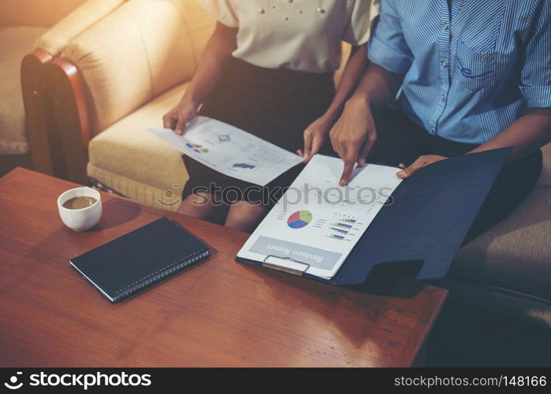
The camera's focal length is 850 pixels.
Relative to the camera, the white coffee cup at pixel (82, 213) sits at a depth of 1.7 metres.
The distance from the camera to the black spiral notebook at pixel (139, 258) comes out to 1.7 metres.
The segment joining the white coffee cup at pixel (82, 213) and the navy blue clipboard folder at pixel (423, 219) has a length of 0.7 metres.
